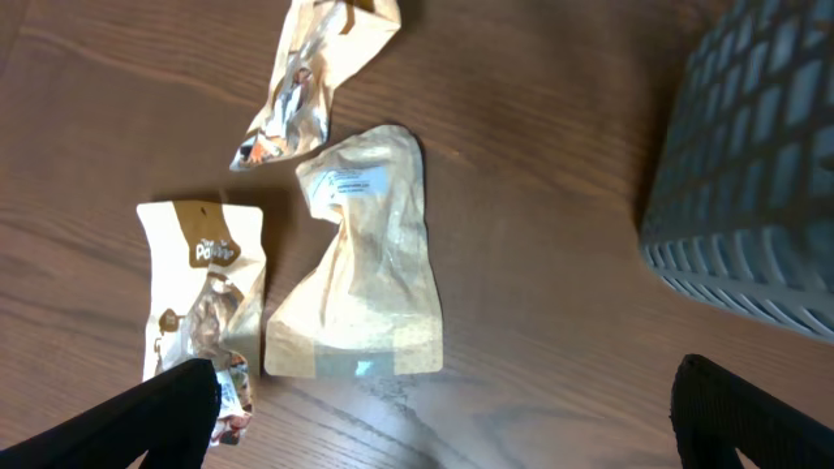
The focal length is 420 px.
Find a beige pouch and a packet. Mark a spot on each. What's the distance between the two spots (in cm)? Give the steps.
Beige pouch: at (336, 31), depth ≈ 35.6 cm
Packet: at (355, 326), depth ≈ 36.4 cm
Gap in the image plane ≈ 25.1 cm
Depth gap = 36.4 − 35.6 = 0.8 cm
Total distance = √(gap in the image plane² + depth gap²) = √(25.1² + 0.8²) = 25.1 cm
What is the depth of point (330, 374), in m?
0.358
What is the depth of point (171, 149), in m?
0.425
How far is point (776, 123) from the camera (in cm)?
18.7
